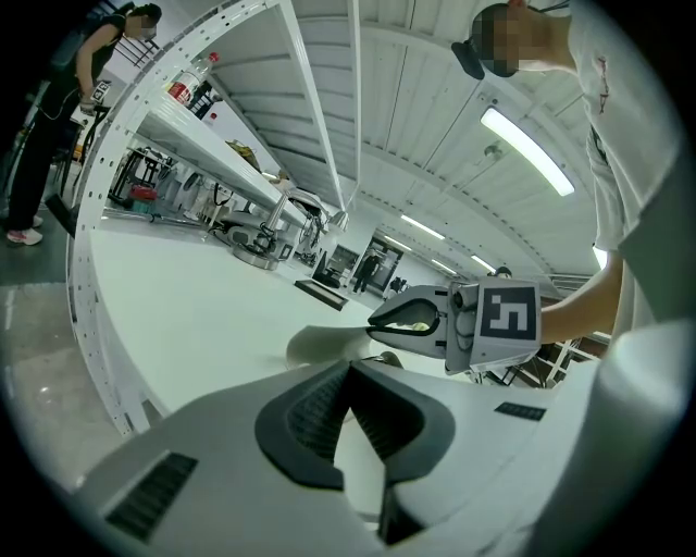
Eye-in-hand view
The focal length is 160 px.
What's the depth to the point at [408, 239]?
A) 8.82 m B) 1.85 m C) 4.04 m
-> C)
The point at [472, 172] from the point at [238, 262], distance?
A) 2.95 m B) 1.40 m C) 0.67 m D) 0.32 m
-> A)
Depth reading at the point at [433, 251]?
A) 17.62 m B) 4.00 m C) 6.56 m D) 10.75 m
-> B)
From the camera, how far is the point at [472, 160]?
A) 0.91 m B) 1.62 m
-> B)
